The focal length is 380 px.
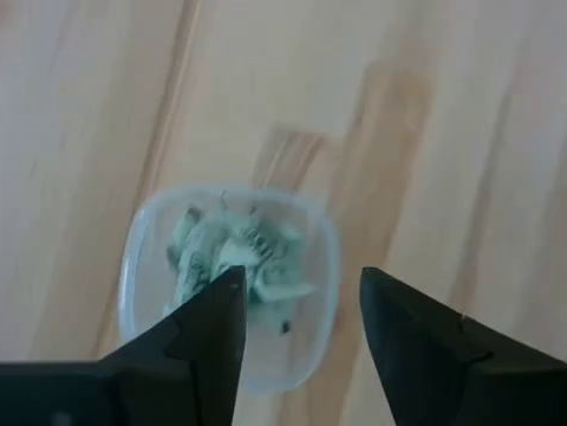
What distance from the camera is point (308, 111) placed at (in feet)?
0.69

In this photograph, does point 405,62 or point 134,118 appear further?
point 405,62

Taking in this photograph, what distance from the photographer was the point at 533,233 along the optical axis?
23.6cm

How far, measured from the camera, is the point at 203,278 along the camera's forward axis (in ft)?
0.55

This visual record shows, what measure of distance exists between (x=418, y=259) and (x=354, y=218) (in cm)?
4.6

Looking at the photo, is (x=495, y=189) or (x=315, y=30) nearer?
(x=315, y=30)

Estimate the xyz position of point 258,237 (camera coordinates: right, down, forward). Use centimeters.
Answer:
(-1.2, 1.1, 17.8)

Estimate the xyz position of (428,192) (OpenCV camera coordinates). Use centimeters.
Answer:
(8.3, -1.2, 22.4)

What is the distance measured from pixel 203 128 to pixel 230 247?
0.231ft

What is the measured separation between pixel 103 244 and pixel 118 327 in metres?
0.04

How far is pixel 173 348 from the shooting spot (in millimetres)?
61

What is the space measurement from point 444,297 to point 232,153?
0.491 ft

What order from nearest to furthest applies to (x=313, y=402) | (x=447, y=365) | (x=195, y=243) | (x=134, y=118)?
(x=447, y=365), (x=195, y=243), (x=134, y=118), (x=313, y=402)

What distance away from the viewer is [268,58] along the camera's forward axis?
8.11 inches

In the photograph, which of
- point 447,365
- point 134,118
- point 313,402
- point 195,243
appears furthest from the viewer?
point 313,402

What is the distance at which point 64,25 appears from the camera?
18.8cm

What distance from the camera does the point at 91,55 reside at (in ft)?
0.63

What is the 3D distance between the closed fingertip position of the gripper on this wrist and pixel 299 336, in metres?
0.12

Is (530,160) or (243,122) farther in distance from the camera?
(530,160)

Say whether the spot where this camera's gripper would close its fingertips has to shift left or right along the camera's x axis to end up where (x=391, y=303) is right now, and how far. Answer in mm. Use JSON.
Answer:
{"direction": "right", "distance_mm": 17}

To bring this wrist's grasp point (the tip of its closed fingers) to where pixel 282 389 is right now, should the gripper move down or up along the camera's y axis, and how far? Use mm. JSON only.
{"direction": "down", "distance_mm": 80}

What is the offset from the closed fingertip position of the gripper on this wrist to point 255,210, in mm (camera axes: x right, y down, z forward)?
(-21, -22, 95)

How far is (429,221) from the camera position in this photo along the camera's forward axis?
22.5cm

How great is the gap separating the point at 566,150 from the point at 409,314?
22.6cm

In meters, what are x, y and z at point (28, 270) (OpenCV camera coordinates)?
(-0.131, 0.029, 0.190)

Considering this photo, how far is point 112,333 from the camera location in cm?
19.8

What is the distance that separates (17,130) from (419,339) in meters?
0.21
